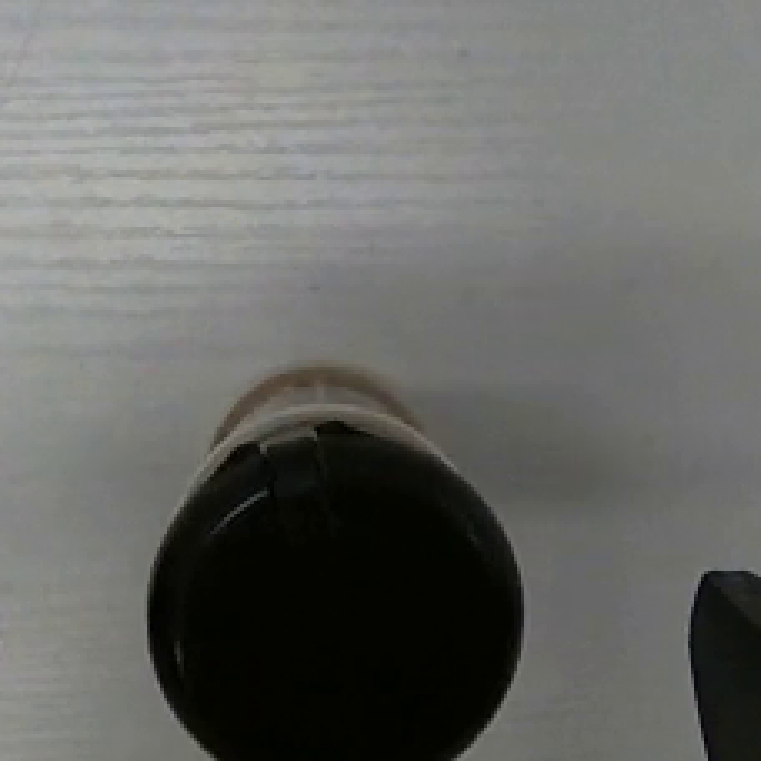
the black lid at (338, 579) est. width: 0.04 m
